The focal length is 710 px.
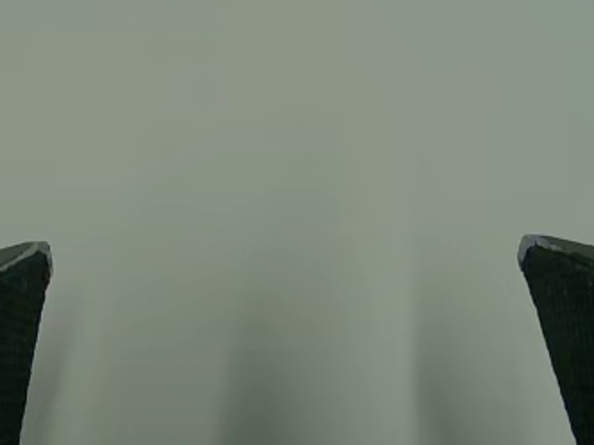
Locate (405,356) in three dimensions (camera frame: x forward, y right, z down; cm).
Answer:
(14.9, 2.2, 2.7)

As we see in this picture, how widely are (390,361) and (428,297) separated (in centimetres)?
1.8

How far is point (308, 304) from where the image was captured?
0.155 meters

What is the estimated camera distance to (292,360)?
0.147 meters

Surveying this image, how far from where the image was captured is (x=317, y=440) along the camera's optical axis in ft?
0.450

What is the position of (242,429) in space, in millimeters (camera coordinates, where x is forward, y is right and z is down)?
(137, -11, 40)

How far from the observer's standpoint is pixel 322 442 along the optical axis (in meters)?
0.137

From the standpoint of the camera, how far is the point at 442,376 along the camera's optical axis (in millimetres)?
146

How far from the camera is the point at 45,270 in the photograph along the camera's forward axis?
0.100 metres

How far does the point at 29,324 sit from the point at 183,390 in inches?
2.10

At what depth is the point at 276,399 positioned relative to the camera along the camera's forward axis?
14.1cm

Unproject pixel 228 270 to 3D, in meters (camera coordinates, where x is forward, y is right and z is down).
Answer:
(0.159, -0.016, 0.011)

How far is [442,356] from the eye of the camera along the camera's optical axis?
14.9 cm

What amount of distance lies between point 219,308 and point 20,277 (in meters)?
0.068

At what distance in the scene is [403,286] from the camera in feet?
0.523

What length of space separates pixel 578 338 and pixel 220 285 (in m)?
0.083
